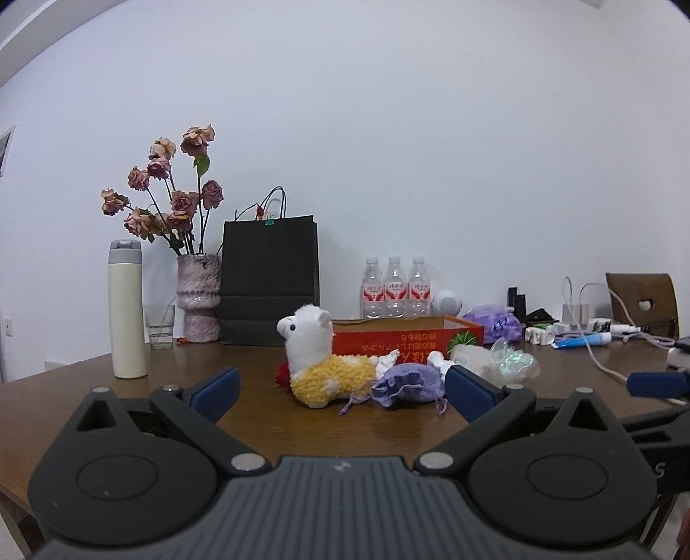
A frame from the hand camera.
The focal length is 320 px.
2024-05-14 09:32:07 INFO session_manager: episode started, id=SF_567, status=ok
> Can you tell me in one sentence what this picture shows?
A robot gripper faces a brown wooden table that holds a plush toy, a vase of flowers, bottles, bags and assorted small items against a plain white wall.
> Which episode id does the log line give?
SF_567
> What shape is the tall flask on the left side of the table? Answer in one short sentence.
It is a tall, slim cylinder.
> distance from pixel [598, 322] to pixel [609, 389]? (in cm)
Roughly 53.4 cm.
> I'd like to know the distance between the black paper bag located at [269, 280] and the white flask located at [126, 310]. (in cm)
Approximately 39.5 cm.
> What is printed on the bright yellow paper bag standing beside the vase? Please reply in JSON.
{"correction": "The bag beside the vase is black, not bright yellow", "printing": "none that can be made out"}
> So how far away from us is the black paper bag located at [269, 280] in this picture? (in cm)
77.9 cm or so.
